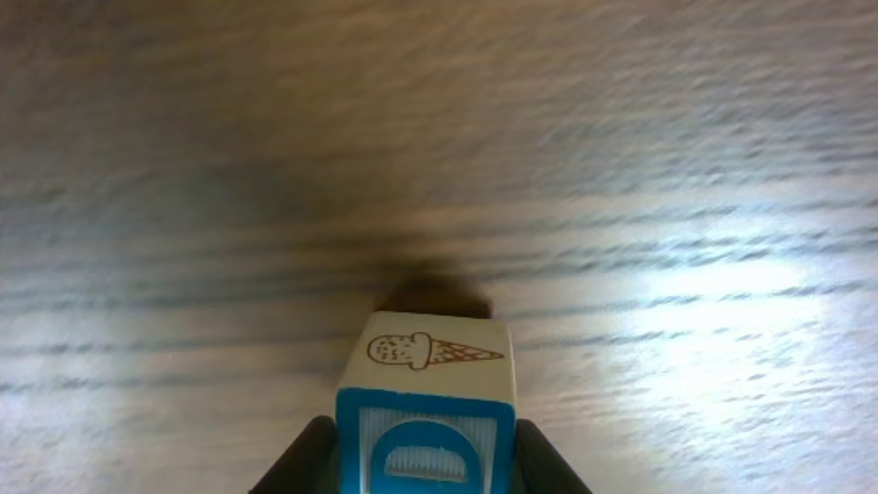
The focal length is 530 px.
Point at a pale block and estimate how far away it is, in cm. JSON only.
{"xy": [427, 391], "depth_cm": 8.4}
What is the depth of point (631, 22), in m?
0.091
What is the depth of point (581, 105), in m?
0.098
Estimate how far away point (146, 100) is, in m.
0.095
